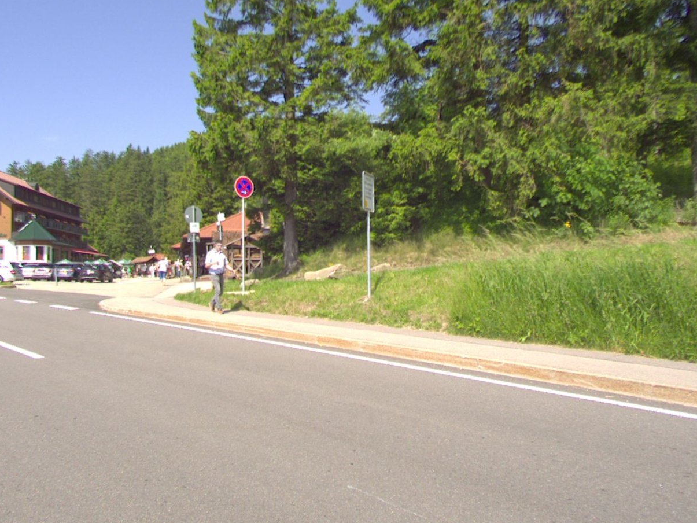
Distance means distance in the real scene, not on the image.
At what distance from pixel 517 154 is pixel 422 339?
9.00m

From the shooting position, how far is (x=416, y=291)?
503 inches

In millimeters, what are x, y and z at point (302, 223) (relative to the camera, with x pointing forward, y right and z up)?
(24731, -1978, 1589)

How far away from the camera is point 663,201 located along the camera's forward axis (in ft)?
55.7

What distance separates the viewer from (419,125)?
760 inches

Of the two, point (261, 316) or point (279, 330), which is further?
point (261, 316)

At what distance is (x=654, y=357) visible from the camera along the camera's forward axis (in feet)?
27.4

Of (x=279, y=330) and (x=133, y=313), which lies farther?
(x=133, y=313)

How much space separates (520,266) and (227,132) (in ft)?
39.1

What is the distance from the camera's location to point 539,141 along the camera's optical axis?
17581 mm

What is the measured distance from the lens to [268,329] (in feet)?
34.9

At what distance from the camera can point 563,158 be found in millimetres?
16554

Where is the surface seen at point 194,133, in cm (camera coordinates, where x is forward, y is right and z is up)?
(2019, -553, 444)

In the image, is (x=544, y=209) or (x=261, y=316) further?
(x=544, y=209)

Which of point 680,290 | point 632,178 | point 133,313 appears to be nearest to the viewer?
point 680,290

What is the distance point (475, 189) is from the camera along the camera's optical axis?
825 inches

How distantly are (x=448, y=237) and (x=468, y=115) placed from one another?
4135mm

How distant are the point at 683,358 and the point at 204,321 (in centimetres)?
858

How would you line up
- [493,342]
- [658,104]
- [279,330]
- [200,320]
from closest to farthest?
[493,342] < [279,330] < [200,320] < [658,104]

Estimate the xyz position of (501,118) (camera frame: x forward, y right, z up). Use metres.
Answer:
(18.66, 4.85, 4.44)

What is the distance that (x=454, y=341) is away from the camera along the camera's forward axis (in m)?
9.70

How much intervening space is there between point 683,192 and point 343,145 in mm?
12124

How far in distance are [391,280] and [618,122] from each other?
836 centimetres
